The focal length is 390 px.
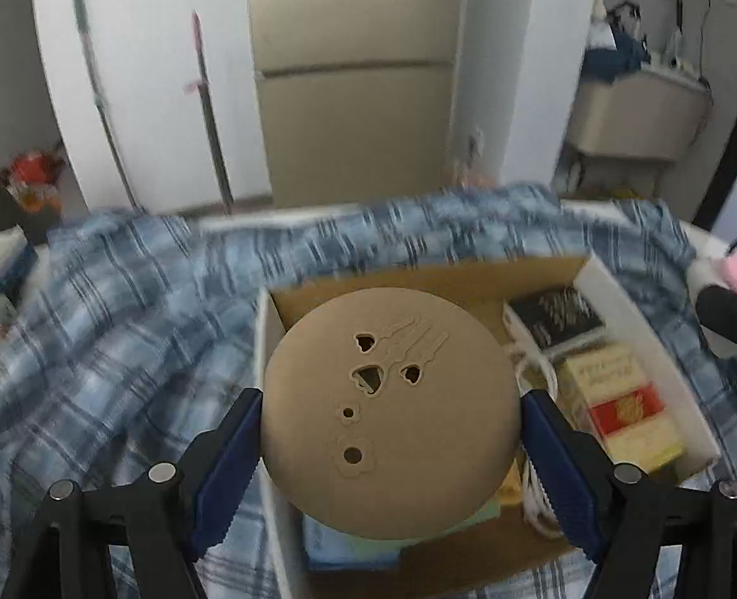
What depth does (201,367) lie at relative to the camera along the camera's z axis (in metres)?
0.242

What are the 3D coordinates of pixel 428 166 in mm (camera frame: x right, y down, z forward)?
(176, -397, 1111)

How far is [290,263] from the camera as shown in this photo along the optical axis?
0.298m

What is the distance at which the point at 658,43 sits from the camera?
1.238 meters

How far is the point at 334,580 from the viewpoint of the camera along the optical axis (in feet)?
0.505

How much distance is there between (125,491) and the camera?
65mm

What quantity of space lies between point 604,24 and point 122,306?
4.846ft

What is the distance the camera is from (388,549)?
0.146 meters

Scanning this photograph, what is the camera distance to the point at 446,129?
40.50 inches

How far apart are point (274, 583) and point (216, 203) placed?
5.517 ft

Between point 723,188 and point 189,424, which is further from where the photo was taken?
point 723,188

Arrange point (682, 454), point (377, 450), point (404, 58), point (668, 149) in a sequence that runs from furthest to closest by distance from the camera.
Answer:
1. point (668, 149)
2. point (404, 58)
3. point (682, 454)
4. point (377, 450)

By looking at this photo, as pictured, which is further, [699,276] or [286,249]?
[286,249]

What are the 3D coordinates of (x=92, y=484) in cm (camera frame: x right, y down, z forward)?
(-16.5, 10.9, 16.8)

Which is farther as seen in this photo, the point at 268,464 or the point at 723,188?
the point at 723,188

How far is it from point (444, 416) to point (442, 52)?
3.363 feet

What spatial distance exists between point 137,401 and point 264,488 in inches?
4.24

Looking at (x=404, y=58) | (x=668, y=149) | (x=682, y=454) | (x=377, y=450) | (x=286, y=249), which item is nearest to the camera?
(x=377, y=450)

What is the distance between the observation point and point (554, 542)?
161 mm

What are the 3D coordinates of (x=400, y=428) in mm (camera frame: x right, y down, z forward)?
(8, 35, 101)

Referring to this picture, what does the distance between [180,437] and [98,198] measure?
5.684 feet

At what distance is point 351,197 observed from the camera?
3.766 feet

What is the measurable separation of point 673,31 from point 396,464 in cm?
234.9
